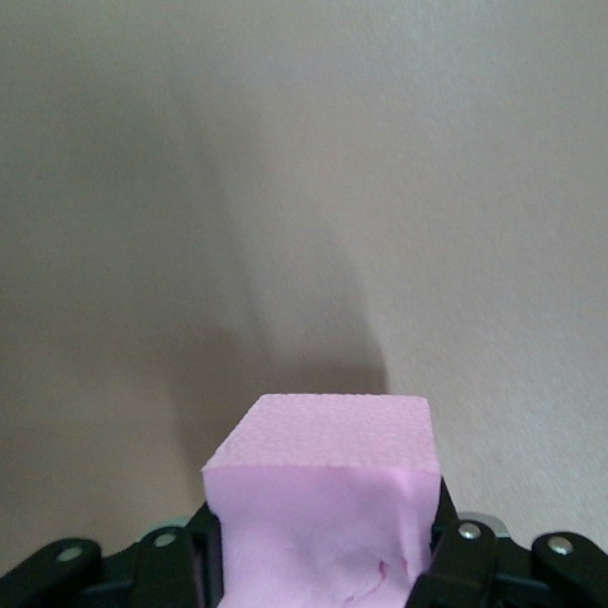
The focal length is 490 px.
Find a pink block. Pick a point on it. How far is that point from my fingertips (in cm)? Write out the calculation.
Where the fingertips would meet: at (335, 484), depth ≈ 16.4 cm
Pink block: at (323, 481), depth ≈ 11.2 cm
Ahead = object depth − fingertip depth = 11.2 − 16.4 = -5.2 cm
Right of the fingertips ≈ 0.1 cm
Down from the fingertips ≈ -1.9 cm
Total distance = √(ahead² + right² + down²) = √((-5.2)² + 0.1² + (-1.9)²) = 5.5 cm
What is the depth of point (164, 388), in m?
0.20
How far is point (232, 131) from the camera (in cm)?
20.7
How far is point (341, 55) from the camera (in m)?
0.21
